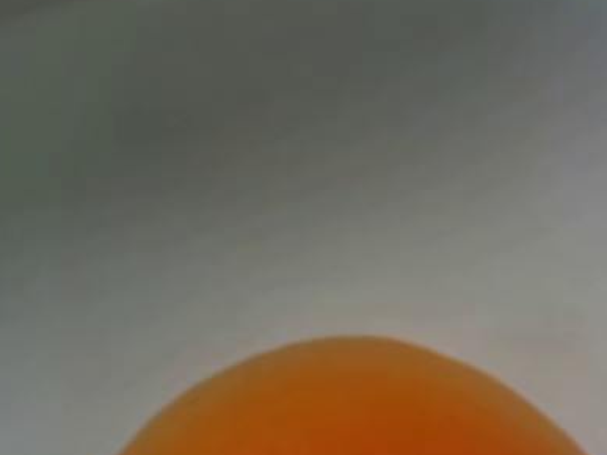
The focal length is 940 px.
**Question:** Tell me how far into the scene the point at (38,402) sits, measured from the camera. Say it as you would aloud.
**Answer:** Thirteen centimetres

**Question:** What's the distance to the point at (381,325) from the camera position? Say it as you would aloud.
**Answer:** Thirteen centimetres

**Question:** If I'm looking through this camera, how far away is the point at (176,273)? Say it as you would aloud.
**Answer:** Thirteen centimetres

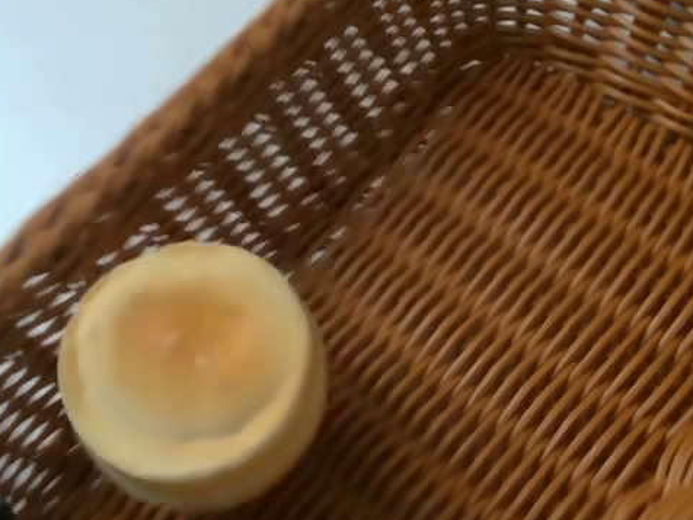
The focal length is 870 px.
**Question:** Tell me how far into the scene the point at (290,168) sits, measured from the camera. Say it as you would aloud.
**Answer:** Twenty-eight centimetres

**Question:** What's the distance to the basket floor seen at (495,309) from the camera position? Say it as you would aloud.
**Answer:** Twenty-seven centimetres

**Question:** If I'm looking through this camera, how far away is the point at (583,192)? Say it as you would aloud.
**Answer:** Twenty-nine centimetres

